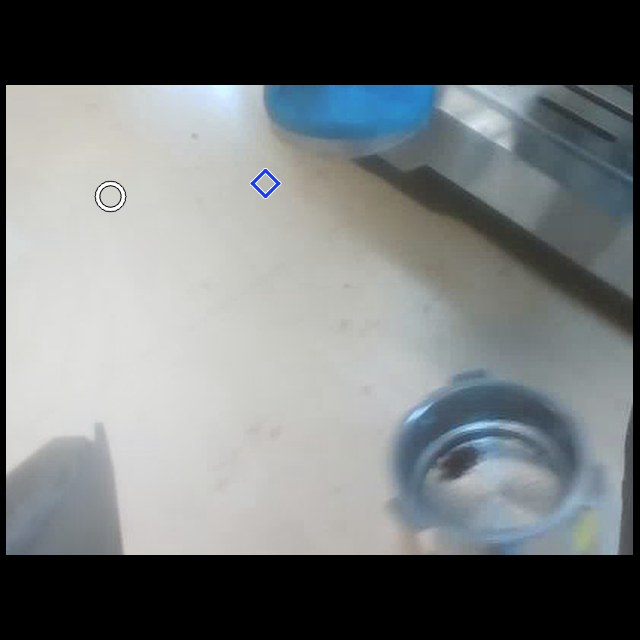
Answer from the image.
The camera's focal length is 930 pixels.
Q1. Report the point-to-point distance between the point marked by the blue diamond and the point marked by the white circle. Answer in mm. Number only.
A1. 68

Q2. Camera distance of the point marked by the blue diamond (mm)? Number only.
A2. 417

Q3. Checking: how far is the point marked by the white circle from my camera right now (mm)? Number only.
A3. 414

